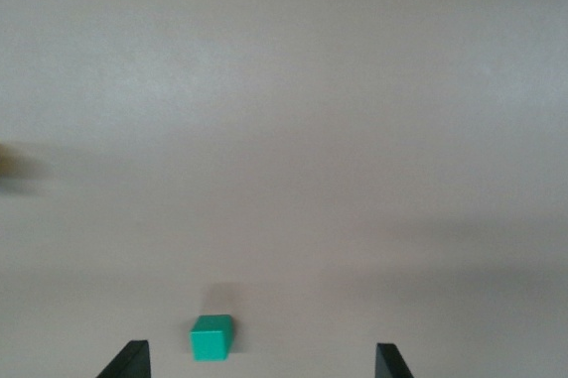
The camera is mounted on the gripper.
1. How far ahead of the fingertips is the blue block, measured along the gripper's pointing direction? Answer in mm. Roughly is fine. Just the number.
370
2. Right or left: which way to slide the gripper toward the blue block?
left
